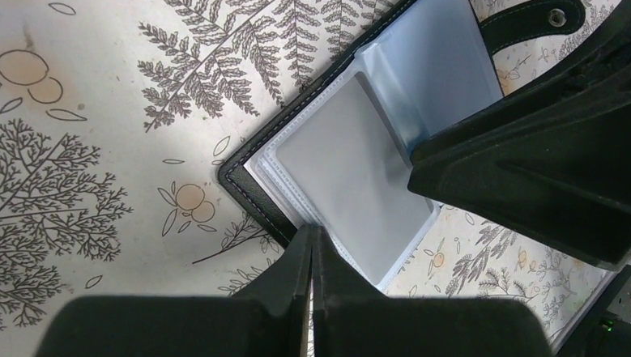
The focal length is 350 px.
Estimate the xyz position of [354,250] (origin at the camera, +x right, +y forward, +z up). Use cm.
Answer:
(1.9, 16.7, -3.5)

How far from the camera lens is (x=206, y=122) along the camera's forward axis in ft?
0.42

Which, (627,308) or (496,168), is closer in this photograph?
(496,168)

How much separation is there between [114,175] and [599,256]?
172 mm

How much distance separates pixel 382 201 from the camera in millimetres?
172

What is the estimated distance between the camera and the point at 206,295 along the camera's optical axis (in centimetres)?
13.4

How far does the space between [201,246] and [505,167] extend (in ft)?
0.40

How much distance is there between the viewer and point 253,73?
13.4cm

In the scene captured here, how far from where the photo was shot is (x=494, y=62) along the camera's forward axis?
0.696 ft

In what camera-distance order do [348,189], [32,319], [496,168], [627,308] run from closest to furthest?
[32,319], [496,168], [348,189], [627,308]

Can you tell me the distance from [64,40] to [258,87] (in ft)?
0.20

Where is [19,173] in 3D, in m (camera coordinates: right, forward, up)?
(-0.086, 0.101, 0.001)

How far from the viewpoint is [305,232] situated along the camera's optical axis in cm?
13.1

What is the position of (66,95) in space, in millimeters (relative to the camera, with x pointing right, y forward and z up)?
(-75, 104, 25)

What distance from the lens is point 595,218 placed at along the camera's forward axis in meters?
0.13

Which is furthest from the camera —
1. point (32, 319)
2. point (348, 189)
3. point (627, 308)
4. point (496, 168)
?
point (627, 308)

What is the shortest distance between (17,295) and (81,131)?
2.08 inches

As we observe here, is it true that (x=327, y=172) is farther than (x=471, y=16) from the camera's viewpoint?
No

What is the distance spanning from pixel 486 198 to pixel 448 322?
124mm

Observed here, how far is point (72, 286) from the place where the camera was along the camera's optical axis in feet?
0.36

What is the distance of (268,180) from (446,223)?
12.1 cm

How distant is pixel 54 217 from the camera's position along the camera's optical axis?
10.6cm

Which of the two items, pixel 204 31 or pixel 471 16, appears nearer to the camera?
pixel 204 31
